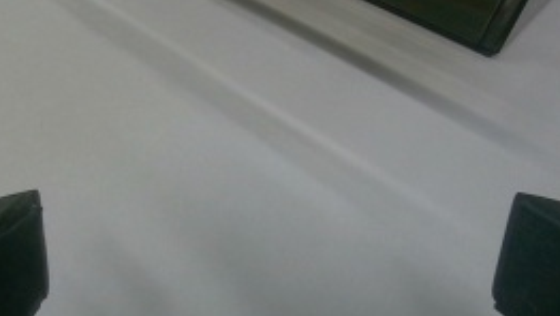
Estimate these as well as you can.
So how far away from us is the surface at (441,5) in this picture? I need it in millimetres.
Looks like 240 mm.
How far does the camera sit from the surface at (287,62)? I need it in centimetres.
I'd say 22.3 cm.
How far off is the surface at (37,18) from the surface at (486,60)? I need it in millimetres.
Estimated: 224 mm.
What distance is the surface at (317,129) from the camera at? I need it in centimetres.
19.6 cm.
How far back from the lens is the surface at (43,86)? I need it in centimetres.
Roughly 19.7 cm from the viewpoint.
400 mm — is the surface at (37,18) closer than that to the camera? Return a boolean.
true
